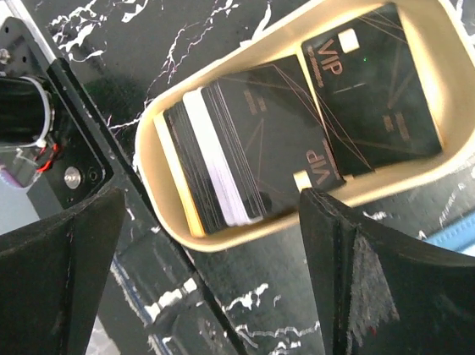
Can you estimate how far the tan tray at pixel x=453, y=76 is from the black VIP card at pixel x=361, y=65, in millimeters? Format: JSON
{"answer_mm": 44}

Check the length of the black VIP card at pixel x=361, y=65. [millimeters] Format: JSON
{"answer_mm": 82}

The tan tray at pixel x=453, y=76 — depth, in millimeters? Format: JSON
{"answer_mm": 162}

